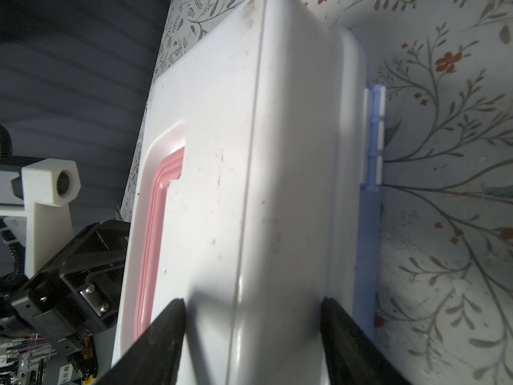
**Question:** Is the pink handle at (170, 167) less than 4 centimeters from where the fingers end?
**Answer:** no

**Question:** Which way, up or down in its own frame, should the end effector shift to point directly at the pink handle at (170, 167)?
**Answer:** up

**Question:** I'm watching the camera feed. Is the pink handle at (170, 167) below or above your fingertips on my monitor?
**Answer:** above

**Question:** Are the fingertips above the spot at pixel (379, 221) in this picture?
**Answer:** no

